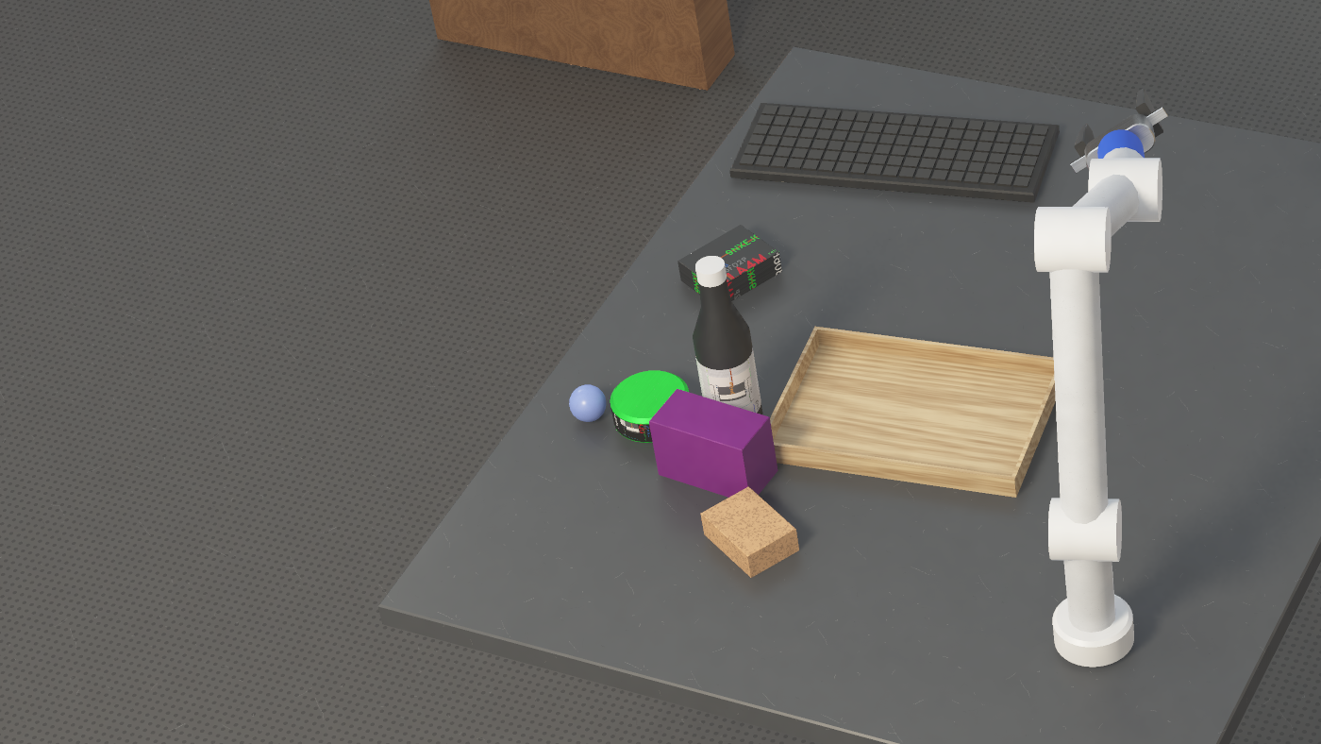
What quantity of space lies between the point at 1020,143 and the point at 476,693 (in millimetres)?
1107

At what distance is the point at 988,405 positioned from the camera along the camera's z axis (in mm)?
3853

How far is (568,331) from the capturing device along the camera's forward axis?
5.282 metres

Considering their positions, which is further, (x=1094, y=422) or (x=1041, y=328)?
(x=1041, y=328)

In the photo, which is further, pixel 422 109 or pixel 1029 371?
pixel 422 109

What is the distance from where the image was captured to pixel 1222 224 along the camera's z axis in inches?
158.75

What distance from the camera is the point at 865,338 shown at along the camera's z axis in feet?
12.910

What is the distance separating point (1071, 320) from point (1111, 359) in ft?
1.778

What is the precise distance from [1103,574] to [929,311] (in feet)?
1.885

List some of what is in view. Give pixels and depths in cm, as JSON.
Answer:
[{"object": "ball", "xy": [587, 403], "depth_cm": 389.8}]

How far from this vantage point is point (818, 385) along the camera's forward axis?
3914 millimetres

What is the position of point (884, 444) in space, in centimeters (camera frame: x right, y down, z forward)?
(23.5, 7.6, 383.0)

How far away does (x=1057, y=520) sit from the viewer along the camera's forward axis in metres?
3.457

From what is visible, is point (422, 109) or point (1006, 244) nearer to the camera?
point (1006, 244)

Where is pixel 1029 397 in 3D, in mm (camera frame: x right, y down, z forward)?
(389, 27, 3854)

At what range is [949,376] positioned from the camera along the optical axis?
3.897m

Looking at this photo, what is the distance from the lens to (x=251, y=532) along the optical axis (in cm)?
504.5

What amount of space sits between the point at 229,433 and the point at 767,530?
5.466 ft
